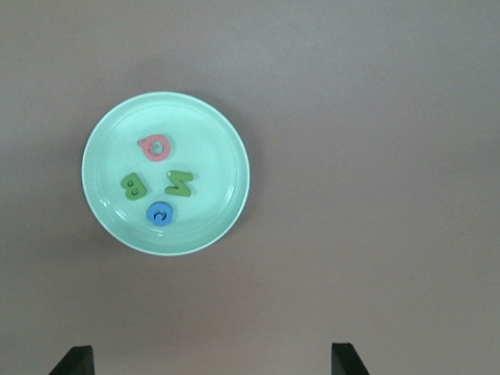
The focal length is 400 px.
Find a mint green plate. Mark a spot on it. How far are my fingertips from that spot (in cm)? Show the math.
Where the fingertips would meet: at (212, 351), depth ≈ 16.4 cm
Mint green plate: at (208, 151), depth ≈ 49.3 cm
Ahead = object depth - fingertip depth = 49.3 - 16.4 = 32.9 cm
Right of the fingertips ≈ -2.7 cm
Down from the fingertips ≈ -12.6 cm
Distance = √(ahead² + right² + down²) = √(32.9² + (-2.7)² + (-12.6)²) = 35.3 cm
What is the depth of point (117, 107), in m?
0.45
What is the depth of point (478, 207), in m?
0.54
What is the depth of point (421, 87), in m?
0.49
